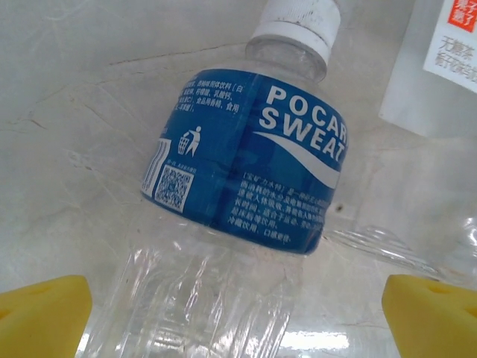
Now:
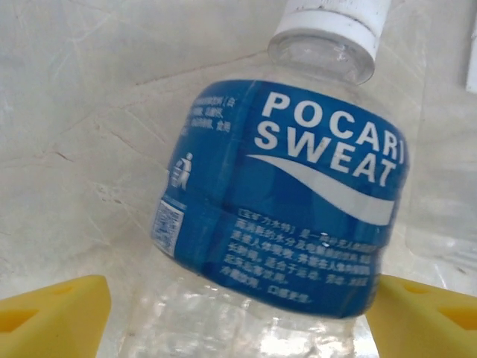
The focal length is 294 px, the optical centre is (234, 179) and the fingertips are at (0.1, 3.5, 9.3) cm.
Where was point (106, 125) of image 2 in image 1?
[81, 99]
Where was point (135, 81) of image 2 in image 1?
[109, 61]
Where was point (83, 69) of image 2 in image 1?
[60, 46]
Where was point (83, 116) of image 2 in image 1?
[59, 89]
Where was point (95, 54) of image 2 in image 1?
[72, 33]
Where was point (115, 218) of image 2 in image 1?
[85, 183]
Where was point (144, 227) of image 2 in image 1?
[112, 192]
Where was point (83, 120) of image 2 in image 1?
[58, 92]
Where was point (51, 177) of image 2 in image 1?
[24, 143]
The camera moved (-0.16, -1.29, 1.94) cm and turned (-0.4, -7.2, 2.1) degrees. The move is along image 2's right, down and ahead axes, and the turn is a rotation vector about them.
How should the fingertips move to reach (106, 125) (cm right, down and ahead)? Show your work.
In image 1: (81, 99)
Lens distortion: small, but the shift is too small to rely on once the turn is undone
Depth by eye ≈ 11.5 cm
Right of the camera = (x - centre x) × depth / focal length = (106 - 234) × 11.5 / 294 = -5.0 cm
Down from the camera = (y - centre y) × depth / focal length = (125 - 179) × 11.5 / 294 = -2.1 cm
From the fingertips = (right, down, depth) - fingertips = (-5.0, -2.1, 11.5) - (0.1, 3.5, 9.3) = (-5.1, -5.6, 2.2) cm
Between the fingers? no
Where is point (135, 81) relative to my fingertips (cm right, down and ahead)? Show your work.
In image 1: (109, 61)
Lens distortion: small, but the shift is too small to rely on once the turn is undone
Depth by eye ≈ 11.5 cm
Right of the camera = (x - centre x) × depth / focal length = (135 - 234) × 11.5 / 294 = -3.9 cm
Down from the camera = (y - centre y) × depth / focal length = (81 - 179) × 11.5 / 294 = -3.8 cm
From the fingertips = (right, down, depth) - fingertips = (-3.9, -3.8, 11.5) - (0.1, 3.5, 9.3) = (-4.0, -7.3, 2.2) cm
Between the fingers? no
